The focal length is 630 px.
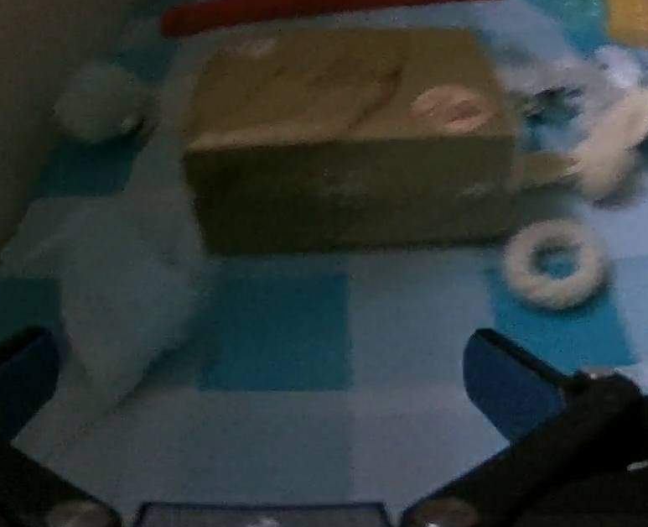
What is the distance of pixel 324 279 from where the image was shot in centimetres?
26.0

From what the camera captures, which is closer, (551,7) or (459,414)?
(459,414)

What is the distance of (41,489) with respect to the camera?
0.07 m

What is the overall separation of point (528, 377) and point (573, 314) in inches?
5.37

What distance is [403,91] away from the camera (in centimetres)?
24.4

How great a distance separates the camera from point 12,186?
0.944 feet

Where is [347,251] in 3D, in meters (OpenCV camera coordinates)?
(0.010, -0.005, 0.270)

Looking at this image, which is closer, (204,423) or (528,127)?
(204,423)

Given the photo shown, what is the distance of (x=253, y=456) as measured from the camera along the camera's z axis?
0.20m

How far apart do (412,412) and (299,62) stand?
0.15m

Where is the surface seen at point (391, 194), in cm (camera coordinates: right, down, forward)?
(2.7, -2.7, 24.6)

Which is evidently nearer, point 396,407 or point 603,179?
point 396,407

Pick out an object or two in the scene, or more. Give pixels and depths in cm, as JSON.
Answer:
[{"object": "blue checked cloth", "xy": [277, 334], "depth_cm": 24.0}, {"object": "cream scrunchie", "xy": [557, 264], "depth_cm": 25.7}, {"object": "cream knotted headband", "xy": [617, 138], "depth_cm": 27.6}, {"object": "pale bag", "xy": [126, 294], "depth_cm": 22.2}, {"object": "gold box", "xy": [344, 149], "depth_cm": 23.2}]

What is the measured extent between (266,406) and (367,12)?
1.107ft

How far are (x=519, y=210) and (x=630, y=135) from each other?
2.82 inches

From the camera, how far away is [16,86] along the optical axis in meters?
0.29

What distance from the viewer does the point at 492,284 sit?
25.3 cm

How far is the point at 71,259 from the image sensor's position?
0.23 metres
